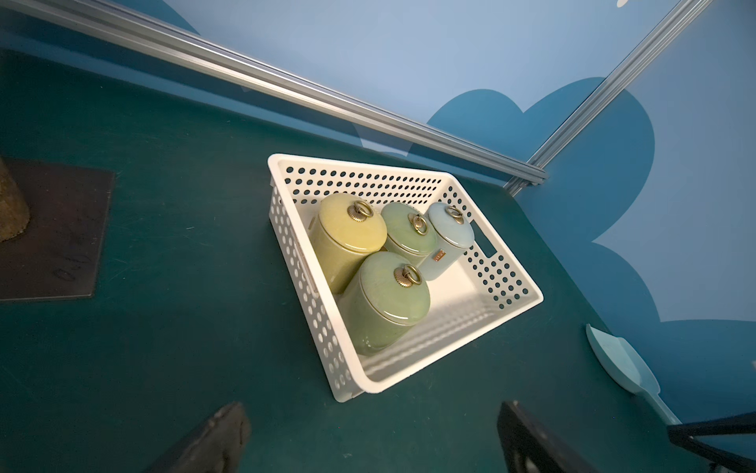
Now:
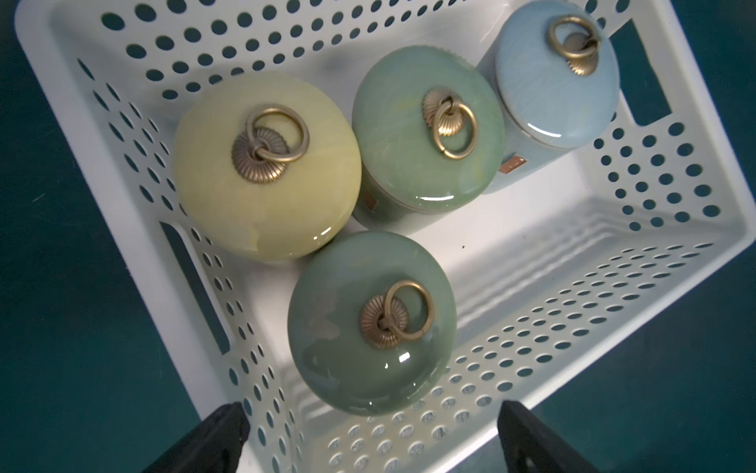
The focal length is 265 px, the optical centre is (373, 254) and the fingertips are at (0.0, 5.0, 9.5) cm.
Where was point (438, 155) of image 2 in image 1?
[415, 232]
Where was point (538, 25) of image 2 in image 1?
[441, 207]
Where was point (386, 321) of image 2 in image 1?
[405, 275]
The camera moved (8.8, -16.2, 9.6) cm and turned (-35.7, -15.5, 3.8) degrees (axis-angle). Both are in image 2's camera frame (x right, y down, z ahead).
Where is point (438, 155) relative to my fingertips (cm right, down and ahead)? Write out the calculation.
Same point in image 1: (415, 232)
Lens distortion: small
With the camera's turn undone = (415, 232) rotated by (35.7, 15.5, -3.8) degrees = (516, 4)
Disparity in y = 4 - 155 = -151 px
Pixels from centre = 4 - 254 = -250 px
Depth = (focal length * move down - pixels from centre * move ahead) / disparity = (265 * (-16.2) - (-250) * 9.6) / (-151) = (-4293 - (-2400)) / (-151) = -1893 / (-151) = 12.5 cm
Right of the camera: about 3.1 cm
Down from the camera: about -4.4 cm
Offset = (right, down, depth) - fingertips = (3.1, -4.4, 12.5) - (0.0, 5.0, 9.5) = (3.1, -9.4, 3.0) cm
Between the fingers? no
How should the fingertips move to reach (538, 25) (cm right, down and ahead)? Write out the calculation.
Same point in image 1: (441, 207)
Lens distortion: small, but non-square pixels can throw off triangulation
Estimated depth: about 13.7 cm
Right of the camera: about 8.6 cm
Down from the camera: about -11.1 cm
Offset = (right, down, depth) - fingertips = (8.6, -11.1, 13.7) - (0.0, 5.0, 9.5) = (8.6, -16.1, 4.2) cm
Between the fingers? no
